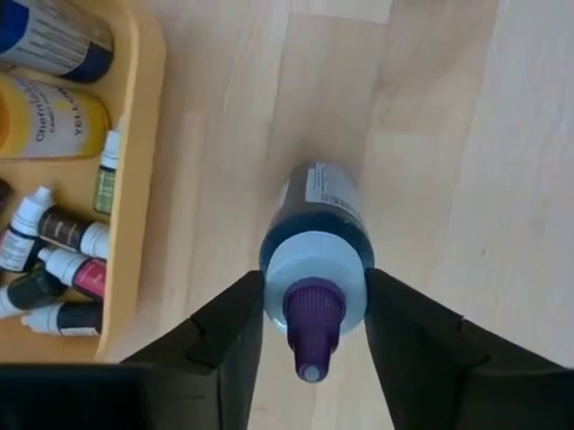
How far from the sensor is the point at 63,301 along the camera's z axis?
207 mm

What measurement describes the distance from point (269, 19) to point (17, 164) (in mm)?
153

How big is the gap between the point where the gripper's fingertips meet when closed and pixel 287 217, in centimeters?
2.1

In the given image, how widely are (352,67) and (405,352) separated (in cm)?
14.7

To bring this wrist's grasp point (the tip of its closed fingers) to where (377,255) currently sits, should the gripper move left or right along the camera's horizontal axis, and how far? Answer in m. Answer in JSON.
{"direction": "right", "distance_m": 0.038}

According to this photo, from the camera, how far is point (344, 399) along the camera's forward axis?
0.21 meters

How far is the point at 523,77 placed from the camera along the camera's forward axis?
0.18 meters

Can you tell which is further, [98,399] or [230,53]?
[230,53]

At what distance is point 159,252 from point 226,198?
0.05 m

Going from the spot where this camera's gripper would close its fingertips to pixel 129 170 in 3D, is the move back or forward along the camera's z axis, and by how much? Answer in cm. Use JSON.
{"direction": "forward", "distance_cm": 5.2}

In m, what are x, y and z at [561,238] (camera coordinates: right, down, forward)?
(0.136, 0.012, 0.191)

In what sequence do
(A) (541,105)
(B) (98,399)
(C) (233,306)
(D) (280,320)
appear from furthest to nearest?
(A) (541,105) > (D) (280,320) > (C) (233,306) > (B) (98,399)

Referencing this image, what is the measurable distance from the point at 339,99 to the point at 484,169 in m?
0.08

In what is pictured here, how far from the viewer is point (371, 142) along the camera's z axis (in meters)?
0.19

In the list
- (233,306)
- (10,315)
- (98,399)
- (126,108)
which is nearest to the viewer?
(98,399)

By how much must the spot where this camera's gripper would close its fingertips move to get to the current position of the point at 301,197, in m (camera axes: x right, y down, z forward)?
(-0.004, -0.026, 0.015)

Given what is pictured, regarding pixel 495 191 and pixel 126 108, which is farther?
pixel 495 191

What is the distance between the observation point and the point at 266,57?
0.19 metres

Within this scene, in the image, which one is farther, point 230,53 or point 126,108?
point 230,53

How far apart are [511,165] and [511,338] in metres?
0.09

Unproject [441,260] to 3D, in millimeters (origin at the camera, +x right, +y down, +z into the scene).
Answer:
(79, 24, 198)

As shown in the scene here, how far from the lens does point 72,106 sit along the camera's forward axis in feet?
0.55

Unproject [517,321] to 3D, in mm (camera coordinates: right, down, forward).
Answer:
(120, 56, 200)

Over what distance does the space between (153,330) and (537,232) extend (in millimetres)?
210

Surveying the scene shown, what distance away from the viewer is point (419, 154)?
190 millimetres

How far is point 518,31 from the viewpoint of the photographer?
177mm

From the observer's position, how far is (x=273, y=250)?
108 mm
